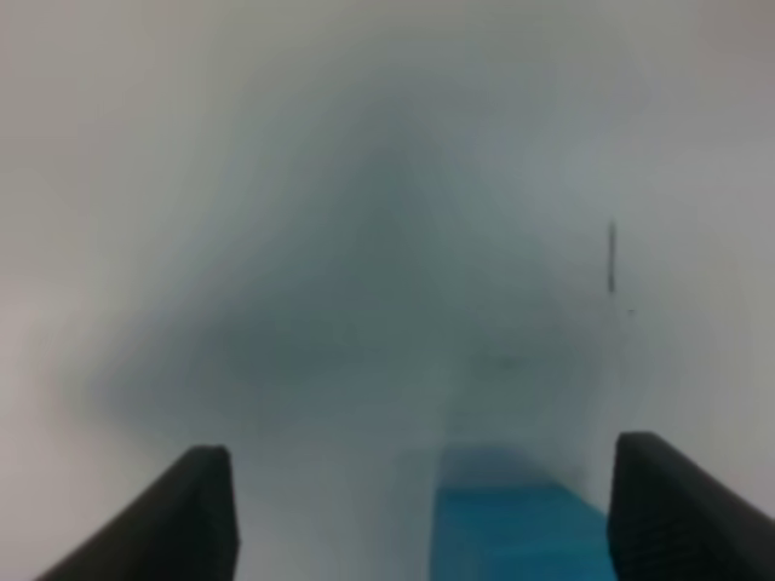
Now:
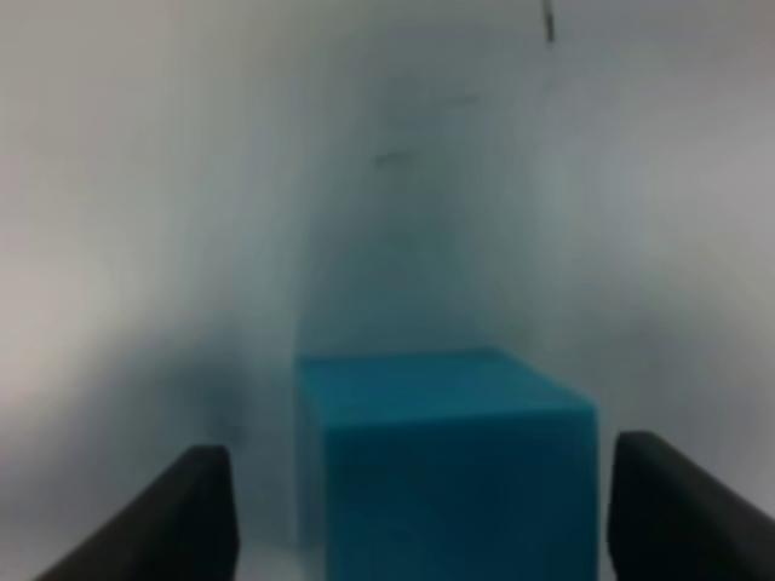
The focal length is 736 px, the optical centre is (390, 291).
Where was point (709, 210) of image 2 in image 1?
[707, 415]
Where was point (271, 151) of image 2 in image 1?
[436, 383]
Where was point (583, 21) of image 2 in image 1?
[627, 296]
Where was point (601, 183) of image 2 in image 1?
[638, 399]
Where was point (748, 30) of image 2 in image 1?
[732, 300]
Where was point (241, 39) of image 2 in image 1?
[422, 316]
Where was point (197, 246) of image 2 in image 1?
[389, 443]
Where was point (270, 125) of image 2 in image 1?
[437, 367]
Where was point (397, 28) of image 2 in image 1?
[514, 305]
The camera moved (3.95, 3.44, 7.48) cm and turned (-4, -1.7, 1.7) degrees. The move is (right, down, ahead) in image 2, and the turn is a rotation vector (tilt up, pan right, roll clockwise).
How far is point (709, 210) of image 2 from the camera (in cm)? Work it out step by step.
In image 1: (707, 415)
Lens distortion: small
With the camera's turn undone = (707, 415) rotated by (4, 1.7, -1.7) degrees = (733, 354)
Parallax in y = 354 − 210 = 144 px
Pixels from centre = 354 − 291 = 63 px
Depth = (focal length × move down − pixels from centre × move ahead) ÷ parallax = (736 × 3.44 − 63 × 7.48) ÷ 144 = (2531.84 − 471.24) ÷ 144 = 2060.6 ÷ 144 = 14.3 cm
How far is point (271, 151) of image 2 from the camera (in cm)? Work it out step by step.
In image 1: (436, 383)
Lens distortion: small
With the camera's turn undone = (436, 383) rotated by (4, 1.7, -1.7) degrees = (460, 330)
Parallax in x = 460 − 271 = 189 px
Pixels from centre = 460 − 390 = 70 px
Depth = (focal length × move right − pixels from centre × move ahead) ÷ parallax = (736 × 3.95 − 70 × 7.48) ÷ 189 = (2907.2 − 523.6) ÷ 189 = 2383.6 ÷ 189 = 12.6 cm
